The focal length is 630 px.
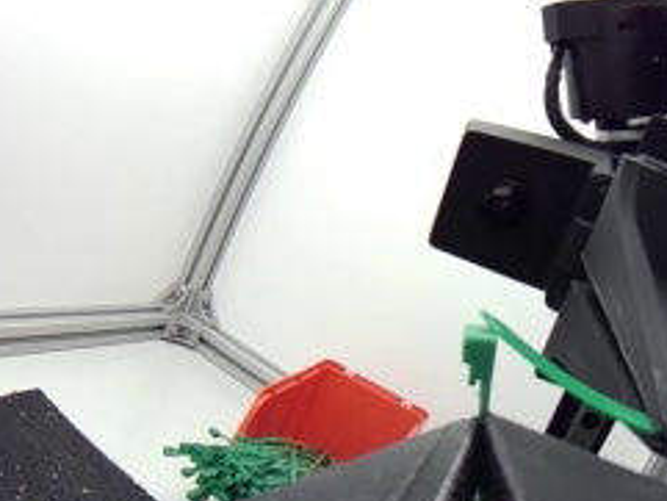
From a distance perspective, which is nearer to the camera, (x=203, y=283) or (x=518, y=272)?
(x=518, y=272)

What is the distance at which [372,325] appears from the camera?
34.24 inches

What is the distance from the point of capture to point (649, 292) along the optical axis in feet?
0.39

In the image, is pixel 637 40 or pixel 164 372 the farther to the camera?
pixel 164 372

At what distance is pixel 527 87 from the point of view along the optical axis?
0.79 m

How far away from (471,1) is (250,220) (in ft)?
1.50

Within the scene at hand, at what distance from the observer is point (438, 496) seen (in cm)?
6.3

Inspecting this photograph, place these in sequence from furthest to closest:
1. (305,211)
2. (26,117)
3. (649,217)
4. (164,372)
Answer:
(305,211) → (164,372) → (26,117) → (649,217)

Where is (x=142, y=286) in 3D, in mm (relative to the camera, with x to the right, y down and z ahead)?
(-284, 51, 898)

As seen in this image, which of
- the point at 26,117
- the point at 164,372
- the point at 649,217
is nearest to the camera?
the point at 649,217

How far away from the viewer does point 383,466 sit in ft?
0.25

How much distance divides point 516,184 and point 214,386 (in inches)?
28.49

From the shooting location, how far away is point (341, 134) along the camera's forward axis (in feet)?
2.95

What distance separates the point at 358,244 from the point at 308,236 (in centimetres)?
7.9

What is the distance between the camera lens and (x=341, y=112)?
902 millimetres

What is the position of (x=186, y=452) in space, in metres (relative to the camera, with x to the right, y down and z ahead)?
(-0.129, 0.166, 0.503)

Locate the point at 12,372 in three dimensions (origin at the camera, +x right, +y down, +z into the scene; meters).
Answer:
(-0.363, 0.128, 0.625)

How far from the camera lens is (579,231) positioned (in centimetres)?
17.6

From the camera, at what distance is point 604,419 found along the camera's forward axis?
0.17 metres

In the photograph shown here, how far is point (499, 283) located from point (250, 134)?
1.393 ft

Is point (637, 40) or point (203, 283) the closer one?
point (637, 40)

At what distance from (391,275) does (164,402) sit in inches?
13.76

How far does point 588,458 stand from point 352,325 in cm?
81.3
